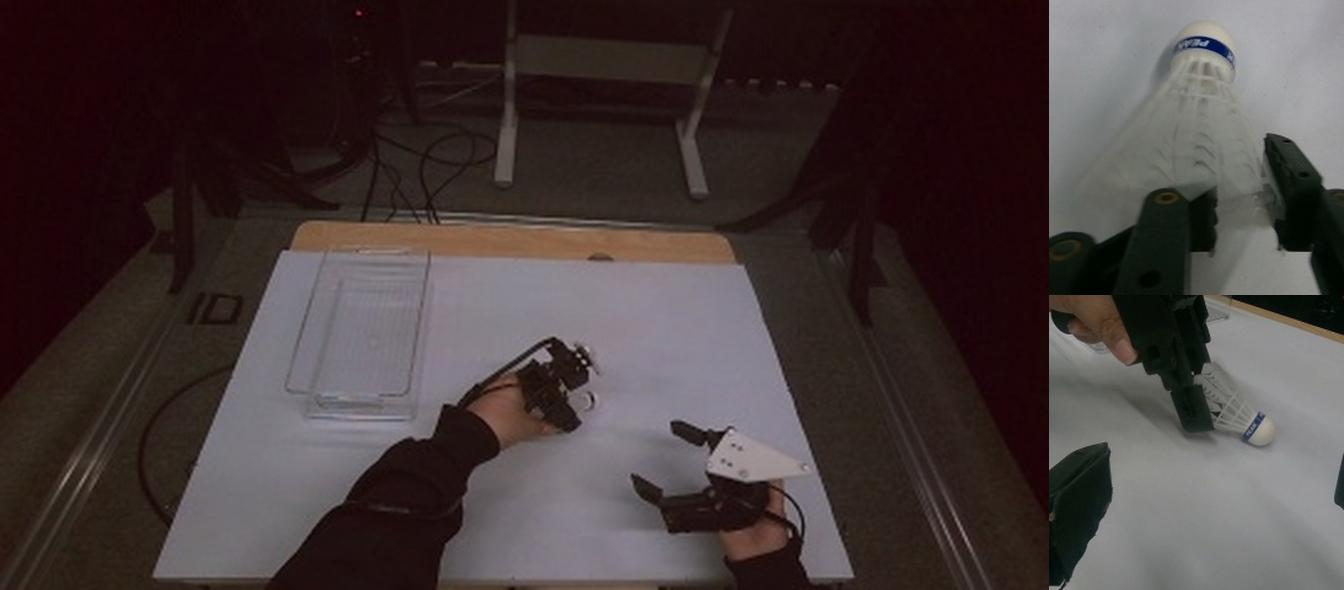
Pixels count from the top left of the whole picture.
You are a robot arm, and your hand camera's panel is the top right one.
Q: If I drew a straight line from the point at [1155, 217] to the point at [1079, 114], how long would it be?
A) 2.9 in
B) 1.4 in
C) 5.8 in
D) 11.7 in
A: A
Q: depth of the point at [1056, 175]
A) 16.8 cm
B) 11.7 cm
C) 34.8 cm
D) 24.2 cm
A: B
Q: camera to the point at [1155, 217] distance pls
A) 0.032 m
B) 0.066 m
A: B
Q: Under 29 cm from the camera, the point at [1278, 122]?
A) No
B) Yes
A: B
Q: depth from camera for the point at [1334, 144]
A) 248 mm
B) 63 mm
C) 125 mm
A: C
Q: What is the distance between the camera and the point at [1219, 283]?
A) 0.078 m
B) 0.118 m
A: B
